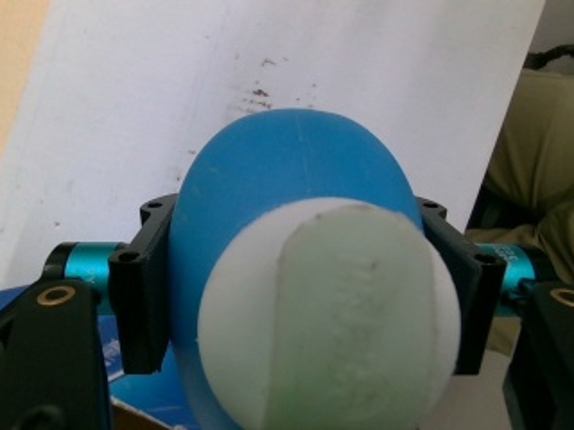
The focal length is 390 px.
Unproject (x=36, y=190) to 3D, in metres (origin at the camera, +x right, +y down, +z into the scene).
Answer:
(-0.281, -0.027, 0.413)

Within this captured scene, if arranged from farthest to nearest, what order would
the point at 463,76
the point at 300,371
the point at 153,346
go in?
the point at 463,76
the point at 153,346
the point at 300,371

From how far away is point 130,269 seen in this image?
0.077 metres

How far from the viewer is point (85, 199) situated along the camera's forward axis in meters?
0.411

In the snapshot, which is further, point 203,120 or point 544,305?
point 203,120

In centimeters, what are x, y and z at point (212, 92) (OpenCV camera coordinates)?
(-7.9, -13.0, 40.6)

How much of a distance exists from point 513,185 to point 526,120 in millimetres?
86

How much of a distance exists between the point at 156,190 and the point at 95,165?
76 millimetres

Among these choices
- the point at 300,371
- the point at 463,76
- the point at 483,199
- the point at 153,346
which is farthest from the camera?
the point at 483,199

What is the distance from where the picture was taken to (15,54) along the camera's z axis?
42.6 centimetres

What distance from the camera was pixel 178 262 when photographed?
0.281ft

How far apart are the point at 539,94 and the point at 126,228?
52.7 cm

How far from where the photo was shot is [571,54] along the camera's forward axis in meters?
0.923

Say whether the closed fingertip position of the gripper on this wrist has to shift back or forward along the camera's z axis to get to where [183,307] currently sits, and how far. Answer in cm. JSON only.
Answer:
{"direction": "back", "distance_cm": 3.0}

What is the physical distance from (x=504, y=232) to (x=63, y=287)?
23.54 inches

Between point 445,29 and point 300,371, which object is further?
point 445,29

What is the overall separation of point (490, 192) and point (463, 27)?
0.290 m

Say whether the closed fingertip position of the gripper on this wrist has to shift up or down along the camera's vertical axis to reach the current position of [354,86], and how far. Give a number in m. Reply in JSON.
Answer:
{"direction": "up", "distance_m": 0.137}

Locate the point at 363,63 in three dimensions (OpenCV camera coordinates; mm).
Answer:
(76, -153, 400)

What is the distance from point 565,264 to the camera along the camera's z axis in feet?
1.668

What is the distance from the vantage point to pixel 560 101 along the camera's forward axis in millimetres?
506

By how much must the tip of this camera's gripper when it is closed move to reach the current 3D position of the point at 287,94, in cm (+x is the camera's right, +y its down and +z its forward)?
(0.0, -13.2, 28.9)

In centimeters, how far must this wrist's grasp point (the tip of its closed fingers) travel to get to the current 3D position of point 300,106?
31.2

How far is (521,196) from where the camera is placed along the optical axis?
555 mm

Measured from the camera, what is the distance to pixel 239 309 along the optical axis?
62mm

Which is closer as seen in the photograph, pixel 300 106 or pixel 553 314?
pixel 553 314

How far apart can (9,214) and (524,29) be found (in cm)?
57.1
